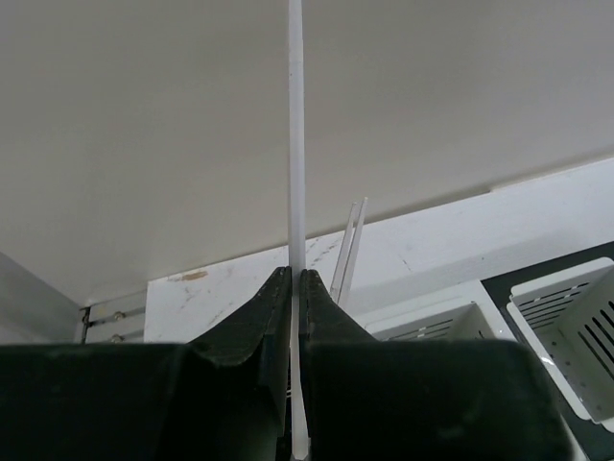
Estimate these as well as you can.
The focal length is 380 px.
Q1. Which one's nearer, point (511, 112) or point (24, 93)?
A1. point (24, 93)

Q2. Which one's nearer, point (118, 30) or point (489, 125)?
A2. point (118, 30)

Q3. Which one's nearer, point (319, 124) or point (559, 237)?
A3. point (319, 124)

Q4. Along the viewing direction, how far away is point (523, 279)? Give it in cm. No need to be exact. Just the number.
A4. 24

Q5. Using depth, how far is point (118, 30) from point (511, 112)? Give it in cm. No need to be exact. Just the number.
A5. 34

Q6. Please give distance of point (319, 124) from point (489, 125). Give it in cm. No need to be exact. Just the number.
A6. 18

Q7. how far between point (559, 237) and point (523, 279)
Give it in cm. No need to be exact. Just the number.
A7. 21

